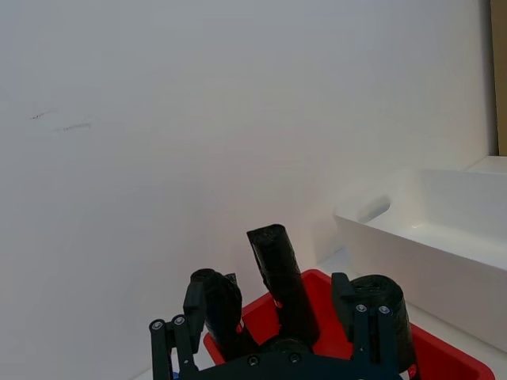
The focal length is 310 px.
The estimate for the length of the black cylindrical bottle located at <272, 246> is 14.9 cm.
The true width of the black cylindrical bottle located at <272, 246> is 4.1 cm.
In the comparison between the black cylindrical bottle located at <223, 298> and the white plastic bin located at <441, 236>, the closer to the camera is the black cylindrical bottle.
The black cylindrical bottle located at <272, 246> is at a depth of 36.0 cm.
